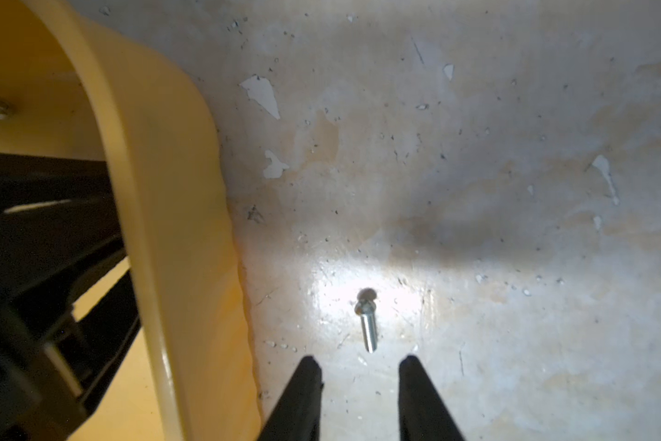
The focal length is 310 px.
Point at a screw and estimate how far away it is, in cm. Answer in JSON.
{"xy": [366, 307], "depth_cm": 14.3}
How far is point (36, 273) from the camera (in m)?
0.068
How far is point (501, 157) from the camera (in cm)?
12.6
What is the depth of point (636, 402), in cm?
13.7
